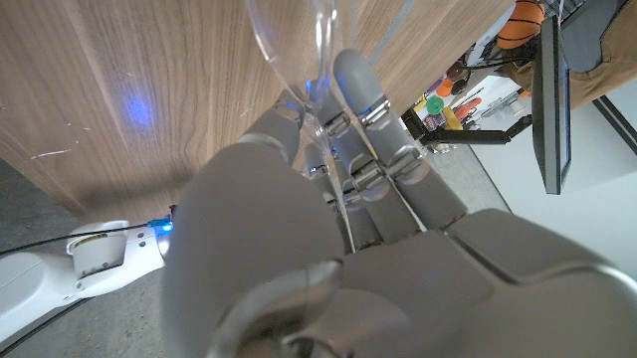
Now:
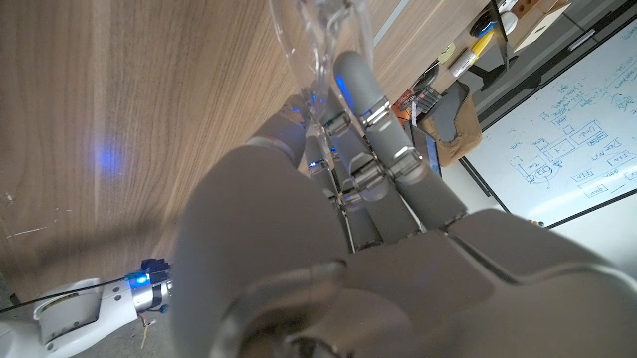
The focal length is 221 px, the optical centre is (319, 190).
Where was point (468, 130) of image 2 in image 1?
[627, 51]
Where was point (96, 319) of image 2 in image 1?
[122, 263]
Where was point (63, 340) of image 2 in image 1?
[90, 280]
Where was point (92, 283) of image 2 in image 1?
[121, 225]
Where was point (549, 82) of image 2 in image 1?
out of view
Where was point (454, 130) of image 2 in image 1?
[599, 53]
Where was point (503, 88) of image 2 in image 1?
out of view
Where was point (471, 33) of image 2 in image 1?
out of view
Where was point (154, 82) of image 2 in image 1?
out of view
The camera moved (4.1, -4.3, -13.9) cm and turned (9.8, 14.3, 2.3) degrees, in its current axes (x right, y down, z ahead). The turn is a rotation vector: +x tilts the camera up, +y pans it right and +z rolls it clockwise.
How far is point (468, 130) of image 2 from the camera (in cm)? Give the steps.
In image 1: (627, 51)
Lens distortion: small, but non-square pixels can throw off triangulation
Depth by eye ≈ 160.3 cm
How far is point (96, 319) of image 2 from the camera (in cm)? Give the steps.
In image 1: (122, 263)
Lens distortion: small, but non-square pixels can throw off triangulation
Depth by eye ≈ 32.0 cm
